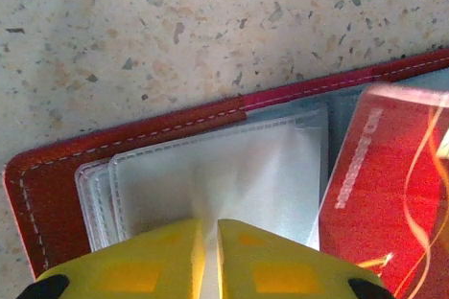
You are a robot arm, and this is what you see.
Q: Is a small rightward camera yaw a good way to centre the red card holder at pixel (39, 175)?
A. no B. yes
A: A. no
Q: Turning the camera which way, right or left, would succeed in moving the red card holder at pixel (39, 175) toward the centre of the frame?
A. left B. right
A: A. left
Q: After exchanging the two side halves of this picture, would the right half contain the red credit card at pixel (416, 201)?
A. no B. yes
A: A. no
